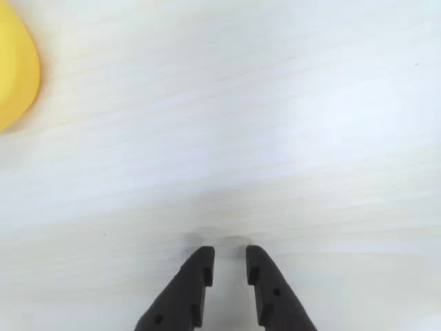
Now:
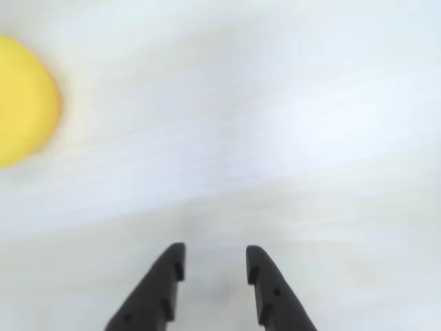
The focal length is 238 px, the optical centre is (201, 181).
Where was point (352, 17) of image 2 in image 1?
out of view
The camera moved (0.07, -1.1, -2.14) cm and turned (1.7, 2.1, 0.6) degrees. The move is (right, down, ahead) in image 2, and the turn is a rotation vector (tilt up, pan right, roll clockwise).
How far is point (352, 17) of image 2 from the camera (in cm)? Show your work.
Same point in image 1: out of view, so can't triangulate
Depth ≈ 13.3 cm
